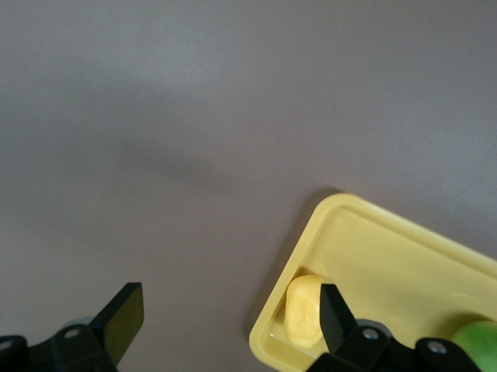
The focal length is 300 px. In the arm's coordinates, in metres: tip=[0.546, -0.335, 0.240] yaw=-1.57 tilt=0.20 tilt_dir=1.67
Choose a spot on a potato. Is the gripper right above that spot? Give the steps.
Potato: pixel (303, 327)
Where the gripper would land: (279, 216)
Error right in the picture ≈ 0.031 m
Error up in the picture ≈ -0.142 m
Picture right, in the arm's axes = (cos(yaw), sin(yaw)) = (cos(-1.57), sin(-1.57)) = (0.001, -1.000)
Picture up, in the arm's axes = (-sin(yaw), cos(yaw)) = (1.000, 0.001)
Move = error right × picture right + error up × picture up = 0.031 × (0.001, -1.000) + (-0.142) × (1.000, 0.001) = (-0.142, -0.031) m
Target = tip + move = (0.546, -0.335) + (-0.142, -0.031) = (0.404, -0.366) m
Length of the move = √((-0.142)² + (-0.031)²) = 0.145 m
Lined up (within 0.02 m)? 0.145 ≥ 0.02, so no
